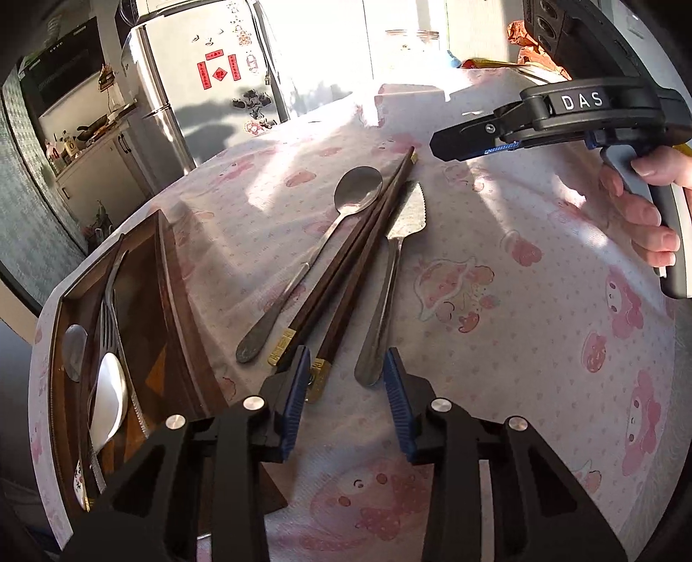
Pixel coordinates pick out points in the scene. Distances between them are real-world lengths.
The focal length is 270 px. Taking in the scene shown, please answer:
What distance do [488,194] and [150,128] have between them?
0.981 meters

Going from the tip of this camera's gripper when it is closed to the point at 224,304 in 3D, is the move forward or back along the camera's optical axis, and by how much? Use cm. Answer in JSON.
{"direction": "forward", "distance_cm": 3.3}

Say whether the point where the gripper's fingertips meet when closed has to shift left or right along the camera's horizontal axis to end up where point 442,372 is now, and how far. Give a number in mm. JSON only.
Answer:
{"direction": "right", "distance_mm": 49}

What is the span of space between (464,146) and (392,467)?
6.44 inches

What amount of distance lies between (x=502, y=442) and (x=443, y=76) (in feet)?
1.270

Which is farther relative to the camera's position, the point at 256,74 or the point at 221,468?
the point at 256,74

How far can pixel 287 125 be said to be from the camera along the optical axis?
1.200 ft

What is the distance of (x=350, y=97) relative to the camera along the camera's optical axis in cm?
37.8

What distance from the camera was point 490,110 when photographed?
8.07 inches

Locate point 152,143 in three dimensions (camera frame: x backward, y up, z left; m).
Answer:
(-0.696, 0.539, 0.722)

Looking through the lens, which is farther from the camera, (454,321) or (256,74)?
(256,74)

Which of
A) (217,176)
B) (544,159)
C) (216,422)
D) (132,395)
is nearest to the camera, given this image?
(216,422)

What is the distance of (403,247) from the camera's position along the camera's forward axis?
17.1 centimetres

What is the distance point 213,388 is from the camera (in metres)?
0.118

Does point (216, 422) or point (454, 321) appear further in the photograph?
point (454, 321)

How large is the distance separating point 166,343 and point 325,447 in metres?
0.116

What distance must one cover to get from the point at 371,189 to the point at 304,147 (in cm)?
15.5

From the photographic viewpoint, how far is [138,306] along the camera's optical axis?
165 mm

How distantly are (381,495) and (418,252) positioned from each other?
5.60 inches

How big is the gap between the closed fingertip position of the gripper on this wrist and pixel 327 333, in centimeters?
1.5

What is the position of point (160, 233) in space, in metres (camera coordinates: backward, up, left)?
(-0.190, 0.047, 0.162)

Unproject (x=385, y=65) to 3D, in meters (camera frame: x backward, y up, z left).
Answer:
(-0.715, 0.807, -0.151)

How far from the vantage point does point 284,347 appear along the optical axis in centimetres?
13.4

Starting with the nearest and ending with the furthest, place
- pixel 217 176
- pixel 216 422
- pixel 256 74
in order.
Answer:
pixel 216 422
pixel 217 176
pixel 256 74

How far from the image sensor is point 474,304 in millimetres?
139

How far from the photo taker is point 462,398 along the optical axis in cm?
11.0

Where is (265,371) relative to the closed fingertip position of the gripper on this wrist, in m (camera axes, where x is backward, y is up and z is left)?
(-0.002, -0.011, 0.041)
